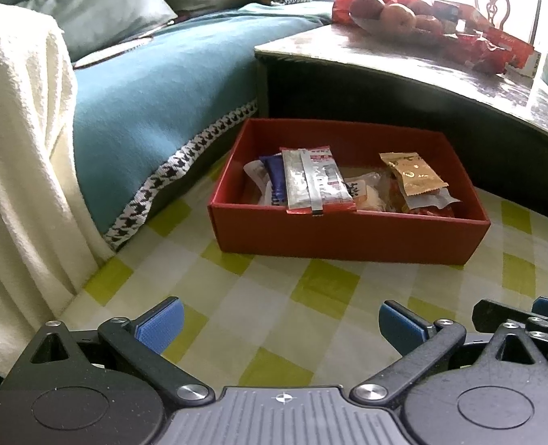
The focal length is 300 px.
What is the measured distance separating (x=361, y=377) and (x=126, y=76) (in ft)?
1.422

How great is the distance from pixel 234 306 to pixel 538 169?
1.473 ft

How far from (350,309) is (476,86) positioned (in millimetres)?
383

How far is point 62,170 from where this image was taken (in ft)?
0.788

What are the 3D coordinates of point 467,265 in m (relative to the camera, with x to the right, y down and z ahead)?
(0.220, 0.047, 0.293)

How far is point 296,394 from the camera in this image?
0.060 meters

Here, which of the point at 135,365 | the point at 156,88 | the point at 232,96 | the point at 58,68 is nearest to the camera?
the point at 135,365

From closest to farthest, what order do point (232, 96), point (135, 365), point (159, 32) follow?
1. point (135, 365)
2. point (232, 96)
3. point (159, 32)

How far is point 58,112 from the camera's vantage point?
0.242 meters

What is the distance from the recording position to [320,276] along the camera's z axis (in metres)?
0.298

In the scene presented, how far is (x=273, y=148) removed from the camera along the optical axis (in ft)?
1.391

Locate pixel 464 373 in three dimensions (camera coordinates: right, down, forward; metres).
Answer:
(0.048, 0.038, 0.059)

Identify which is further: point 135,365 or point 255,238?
point 255,238

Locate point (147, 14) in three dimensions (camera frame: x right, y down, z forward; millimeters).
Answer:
(-409, -668, 742)

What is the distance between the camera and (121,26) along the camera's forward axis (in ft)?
2.219

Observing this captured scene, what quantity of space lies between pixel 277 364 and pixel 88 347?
190 mm

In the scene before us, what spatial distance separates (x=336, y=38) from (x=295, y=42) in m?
0.108

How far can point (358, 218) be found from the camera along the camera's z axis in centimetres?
26.5

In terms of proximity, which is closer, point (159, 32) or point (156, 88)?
point (156, 88)

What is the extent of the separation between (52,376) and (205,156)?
1.214 ft

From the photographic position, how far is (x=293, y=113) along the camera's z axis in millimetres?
482

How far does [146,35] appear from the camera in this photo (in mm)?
671

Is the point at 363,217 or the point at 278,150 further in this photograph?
the point at 278,150
